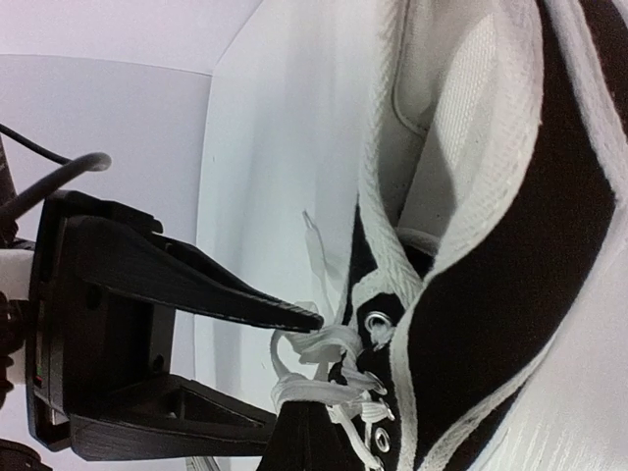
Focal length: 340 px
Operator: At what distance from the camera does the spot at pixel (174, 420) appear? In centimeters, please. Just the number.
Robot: 9.6
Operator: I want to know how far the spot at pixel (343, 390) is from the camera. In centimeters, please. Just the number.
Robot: 9.3
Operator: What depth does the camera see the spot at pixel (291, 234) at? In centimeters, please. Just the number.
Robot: 26.3
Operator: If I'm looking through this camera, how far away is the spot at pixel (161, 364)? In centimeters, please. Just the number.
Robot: 13.8
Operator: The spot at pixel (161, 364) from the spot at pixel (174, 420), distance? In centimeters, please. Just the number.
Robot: 4.8
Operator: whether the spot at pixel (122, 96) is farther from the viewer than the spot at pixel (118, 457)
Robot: Yep.
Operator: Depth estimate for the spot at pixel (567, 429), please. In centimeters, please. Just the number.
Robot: 8.1
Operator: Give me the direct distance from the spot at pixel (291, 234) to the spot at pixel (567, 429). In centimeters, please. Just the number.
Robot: 22.1
